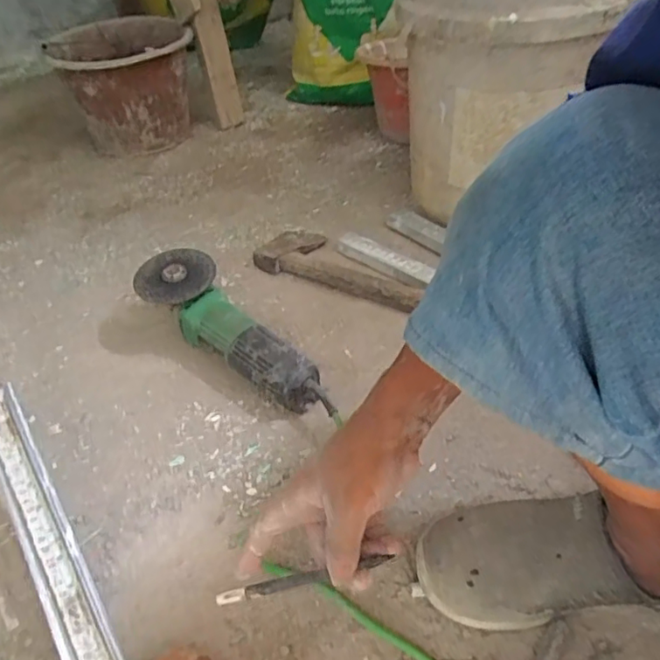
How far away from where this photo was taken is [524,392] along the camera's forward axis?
282mm

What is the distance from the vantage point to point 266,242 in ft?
2.909

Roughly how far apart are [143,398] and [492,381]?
1.553 ft

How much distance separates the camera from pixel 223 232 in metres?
0.917

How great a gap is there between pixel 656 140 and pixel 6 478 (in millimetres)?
514

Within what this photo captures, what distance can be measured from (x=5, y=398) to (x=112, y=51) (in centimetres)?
88.6

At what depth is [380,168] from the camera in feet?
3.559

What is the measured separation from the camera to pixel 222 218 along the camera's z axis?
949 mm

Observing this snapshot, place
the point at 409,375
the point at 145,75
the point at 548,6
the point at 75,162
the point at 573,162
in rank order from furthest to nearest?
the point at 75,162 > the point at 145,75 > the point at 548,6 > the point at 409,375 > the point at 573,162

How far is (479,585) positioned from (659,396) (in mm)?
270

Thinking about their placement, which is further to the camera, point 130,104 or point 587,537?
point 130,104

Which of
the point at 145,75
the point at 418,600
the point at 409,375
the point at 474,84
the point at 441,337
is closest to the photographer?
the point at 441,337

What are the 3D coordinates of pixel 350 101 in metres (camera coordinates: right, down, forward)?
(0.049, -0.531, 1.329)

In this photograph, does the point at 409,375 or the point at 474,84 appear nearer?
the point at 409,375

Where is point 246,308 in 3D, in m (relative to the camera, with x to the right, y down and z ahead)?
(-0.114, -0.030, 0.780)

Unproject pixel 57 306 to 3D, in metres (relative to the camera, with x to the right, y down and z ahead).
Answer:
(-0.376, -0.033, 0.789)

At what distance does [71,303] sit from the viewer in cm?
79.0

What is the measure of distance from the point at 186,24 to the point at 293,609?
1.017m

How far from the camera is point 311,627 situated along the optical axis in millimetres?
468

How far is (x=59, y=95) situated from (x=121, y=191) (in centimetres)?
49.0

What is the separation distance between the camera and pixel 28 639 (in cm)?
45.8

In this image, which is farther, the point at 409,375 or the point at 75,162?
the point at 75,162

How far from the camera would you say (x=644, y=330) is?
9.00 inches
